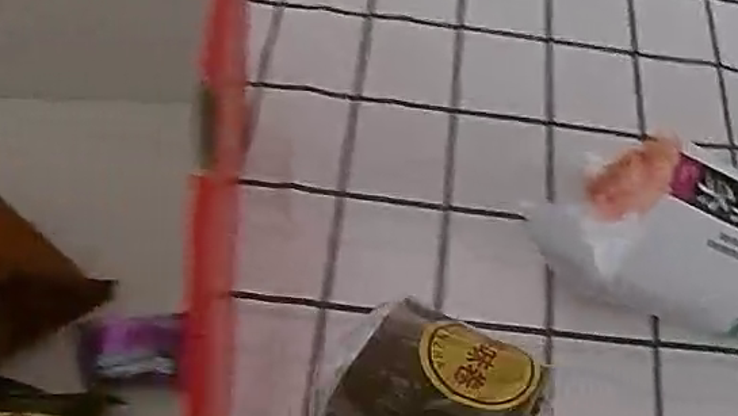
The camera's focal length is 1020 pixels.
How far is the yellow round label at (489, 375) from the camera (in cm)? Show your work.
Real span: about 1.8 cm
Endpoints: (420, 346), (533, 394)
Apparent span = sqrt((533 - 420)^2 + (394 - 346)^2) = 123 px
Depth = focal length * real span / apparent span = 1020 * 1.8 / 123 = 14.9 cm
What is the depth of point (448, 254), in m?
0.350
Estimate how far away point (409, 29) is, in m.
0.414
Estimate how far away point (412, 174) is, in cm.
36.9
